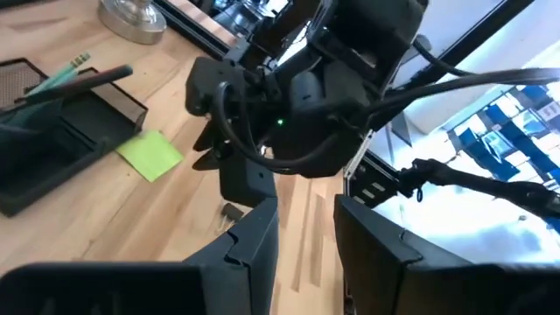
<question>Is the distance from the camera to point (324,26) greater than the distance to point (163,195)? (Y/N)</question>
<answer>N</answer>
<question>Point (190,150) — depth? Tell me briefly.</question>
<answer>502 millimeters from the camera.</answer>
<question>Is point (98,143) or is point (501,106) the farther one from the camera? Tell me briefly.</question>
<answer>Point (501,106) lies farther out.</answer>
